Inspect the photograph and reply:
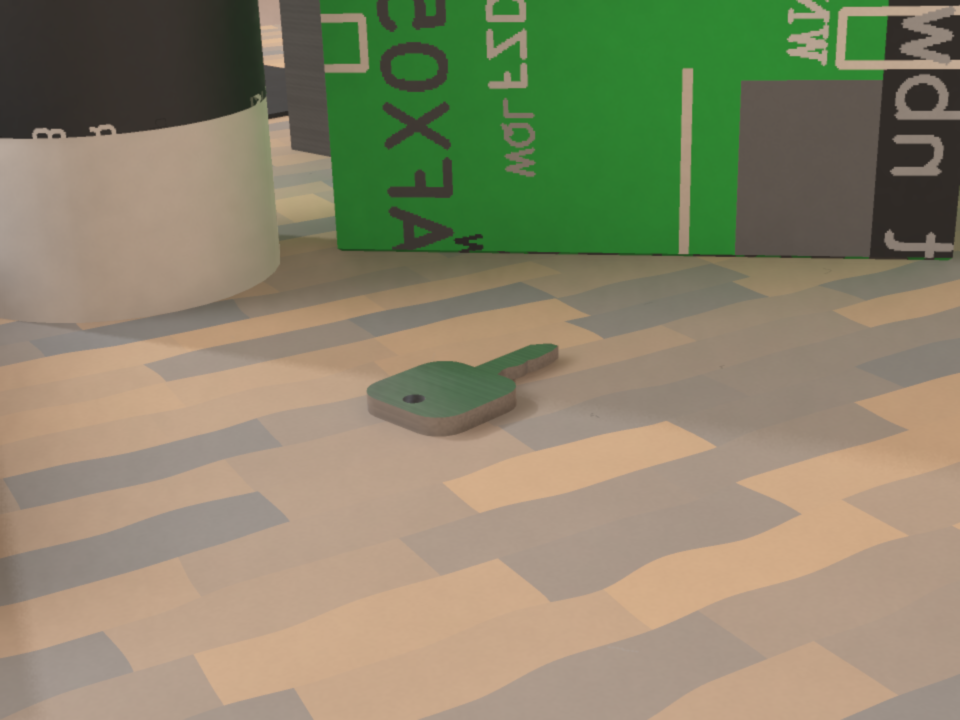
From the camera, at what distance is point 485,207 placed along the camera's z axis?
1.070 ft

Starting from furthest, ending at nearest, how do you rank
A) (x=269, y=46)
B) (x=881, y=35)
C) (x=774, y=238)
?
(x=269, y=46)
(x=774, y=238)
(x=881, y=35)

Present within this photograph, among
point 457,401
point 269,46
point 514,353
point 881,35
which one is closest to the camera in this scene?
point 457,401

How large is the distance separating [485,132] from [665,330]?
0.07m

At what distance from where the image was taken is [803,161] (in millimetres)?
310

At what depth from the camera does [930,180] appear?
307 millimetres

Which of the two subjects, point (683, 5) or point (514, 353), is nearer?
point (514, 353)

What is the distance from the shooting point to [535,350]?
0.26 meters

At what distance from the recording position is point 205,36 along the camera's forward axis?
0.28 meters

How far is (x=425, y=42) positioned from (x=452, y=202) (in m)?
0.04

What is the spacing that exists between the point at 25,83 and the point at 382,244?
0.09m

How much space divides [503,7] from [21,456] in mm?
150

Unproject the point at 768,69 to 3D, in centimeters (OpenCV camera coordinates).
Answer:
(6.5, -6.5, 30.4)

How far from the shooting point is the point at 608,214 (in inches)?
12.68

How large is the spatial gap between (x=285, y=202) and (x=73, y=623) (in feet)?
0.72

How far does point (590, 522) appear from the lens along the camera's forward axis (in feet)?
0.66

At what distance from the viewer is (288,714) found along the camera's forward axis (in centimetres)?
15.9

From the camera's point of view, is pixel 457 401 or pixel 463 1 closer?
pixel 457 401

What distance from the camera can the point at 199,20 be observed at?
0.929 feet

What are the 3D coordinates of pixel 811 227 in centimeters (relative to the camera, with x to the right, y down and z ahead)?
(7.7, -3.1, 31.5)

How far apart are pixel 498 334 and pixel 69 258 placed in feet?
0.30

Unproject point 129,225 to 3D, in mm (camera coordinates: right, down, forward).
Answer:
(-74, -28, 287)

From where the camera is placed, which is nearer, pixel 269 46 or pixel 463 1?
pixel 463 1
